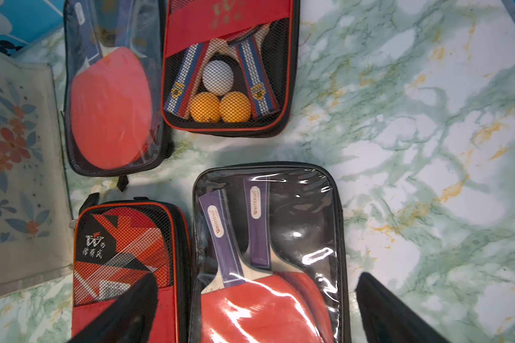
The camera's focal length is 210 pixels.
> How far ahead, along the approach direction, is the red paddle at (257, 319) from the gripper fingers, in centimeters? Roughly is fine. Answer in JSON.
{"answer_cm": 7}
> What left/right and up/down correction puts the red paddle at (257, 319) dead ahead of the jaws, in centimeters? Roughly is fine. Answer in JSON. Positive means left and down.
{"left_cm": 0, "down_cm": 14}
